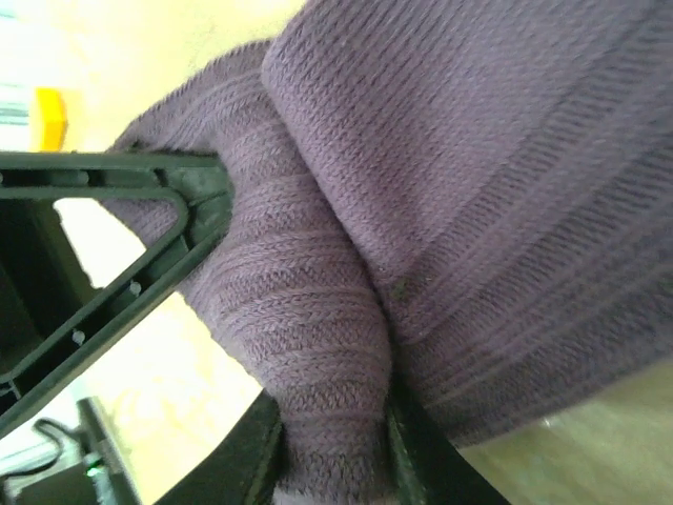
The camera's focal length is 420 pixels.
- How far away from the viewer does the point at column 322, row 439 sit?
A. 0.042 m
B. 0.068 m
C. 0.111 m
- B
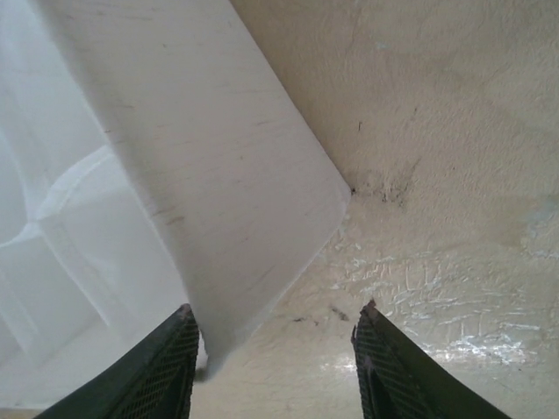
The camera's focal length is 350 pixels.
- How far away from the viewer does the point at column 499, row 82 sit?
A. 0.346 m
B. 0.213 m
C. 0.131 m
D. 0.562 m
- C
